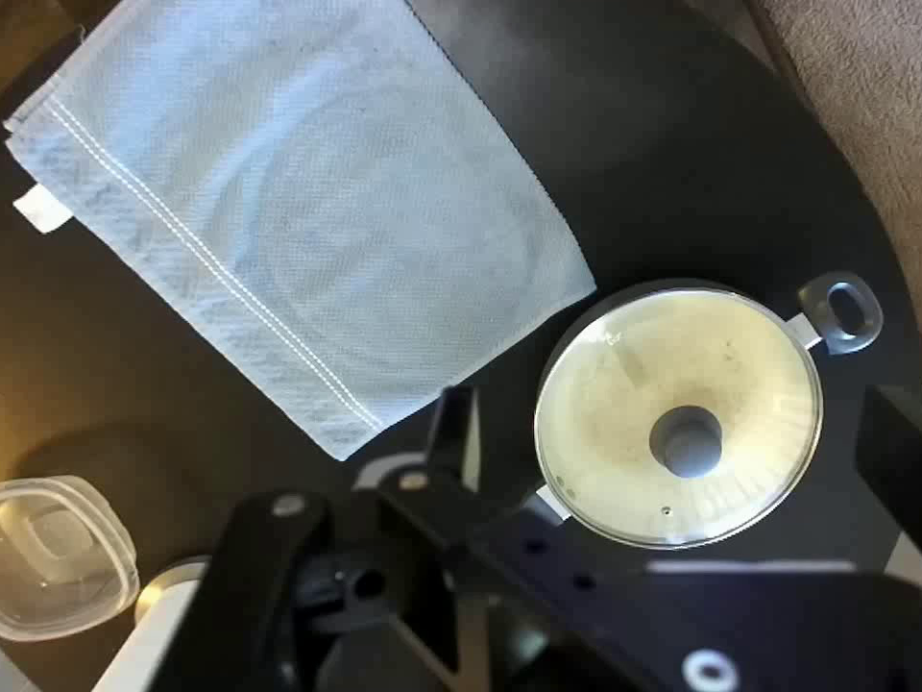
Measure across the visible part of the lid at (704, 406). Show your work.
Actual span ≈ 27.2 cm
Endpoints: (546, 480), (809, 357)
Span in pixels = sqrt((809 - 546)^2 + (480 - 357)^2) = 290 px
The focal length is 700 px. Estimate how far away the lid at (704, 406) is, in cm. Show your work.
Depth = focal length * actual span / span in pixels = 700 * 27.2 / 290 = 65.7 cm
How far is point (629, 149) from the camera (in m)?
0.633
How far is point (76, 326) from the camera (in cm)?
66.4
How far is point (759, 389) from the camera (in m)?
0.719
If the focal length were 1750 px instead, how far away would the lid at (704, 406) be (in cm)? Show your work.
Depth = focal length * actual span / span in pixels = 1750 * 27.2 / 290 = 164.1 cm
